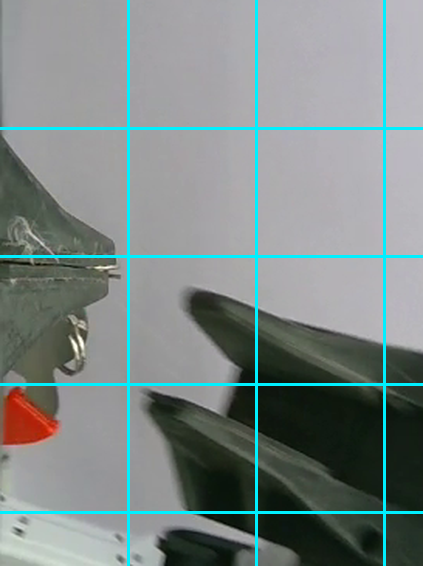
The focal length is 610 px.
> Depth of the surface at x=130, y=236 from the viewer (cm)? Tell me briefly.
Around 80.4 cm.
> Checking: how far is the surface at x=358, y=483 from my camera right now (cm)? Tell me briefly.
The depth is 21.3 cm.
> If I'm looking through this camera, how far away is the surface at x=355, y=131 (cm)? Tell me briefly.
I'd estimate 74.2 cm.
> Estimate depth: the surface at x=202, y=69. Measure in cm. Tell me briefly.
Roughly 79.2 cm.
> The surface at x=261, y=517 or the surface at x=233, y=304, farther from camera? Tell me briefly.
The surface at x=261, y=517 lies farther out.
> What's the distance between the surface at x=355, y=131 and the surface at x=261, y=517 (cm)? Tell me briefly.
61.7 cm or so.
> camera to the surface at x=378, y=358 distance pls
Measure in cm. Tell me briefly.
Maybe 19.7 cm.
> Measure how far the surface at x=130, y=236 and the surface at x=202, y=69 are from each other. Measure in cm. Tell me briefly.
23.9 cm
